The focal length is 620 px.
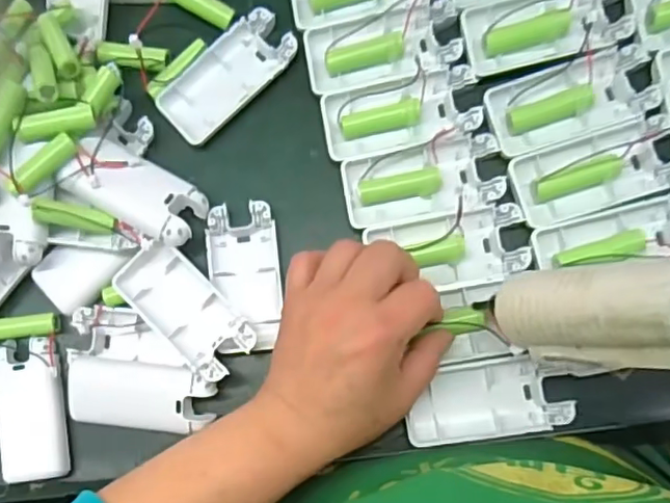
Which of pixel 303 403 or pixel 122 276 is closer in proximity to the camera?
pixel 303 403

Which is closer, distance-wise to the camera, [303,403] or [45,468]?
[303,403]

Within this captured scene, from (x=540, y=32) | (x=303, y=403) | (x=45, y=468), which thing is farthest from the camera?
(x=540, y=32)

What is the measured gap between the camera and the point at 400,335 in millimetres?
323

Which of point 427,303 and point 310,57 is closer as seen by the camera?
point 427,303

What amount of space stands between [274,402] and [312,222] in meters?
0.130

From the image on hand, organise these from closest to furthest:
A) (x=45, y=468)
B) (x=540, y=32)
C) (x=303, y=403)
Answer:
(x=303, y=403) → (x=45, y=468) → (x=540, y=32)

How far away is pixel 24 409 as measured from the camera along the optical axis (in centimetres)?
37.4

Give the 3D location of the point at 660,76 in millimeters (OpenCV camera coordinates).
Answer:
(189, -100, 414)

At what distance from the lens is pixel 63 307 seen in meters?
0.388

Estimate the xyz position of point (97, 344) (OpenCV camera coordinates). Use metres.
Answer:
(-0.158, 0.061, 0.390)

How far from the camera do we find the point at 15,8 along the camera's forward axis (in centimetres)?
41.1

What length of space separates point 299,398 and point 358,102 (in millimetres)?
199

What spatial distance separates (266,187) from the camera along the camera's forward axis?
1.382ft

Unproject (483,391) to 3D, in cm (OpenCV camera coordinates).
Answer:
(8.9, 8.7, 38.4)

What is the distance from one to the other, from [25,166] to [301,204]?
173 mm

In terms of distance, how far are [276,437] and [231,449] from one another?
0.026 m

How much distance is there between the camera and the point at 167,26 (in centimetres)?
43.1

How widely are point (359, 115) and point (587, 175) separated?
14.0 cm

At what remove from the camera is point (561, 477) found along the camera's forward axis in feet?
0.947

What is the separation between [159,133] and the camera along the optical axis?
418 mm

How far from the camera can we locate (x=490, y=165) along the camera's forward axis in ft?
1.364

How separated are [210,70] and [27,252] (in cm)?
17.1
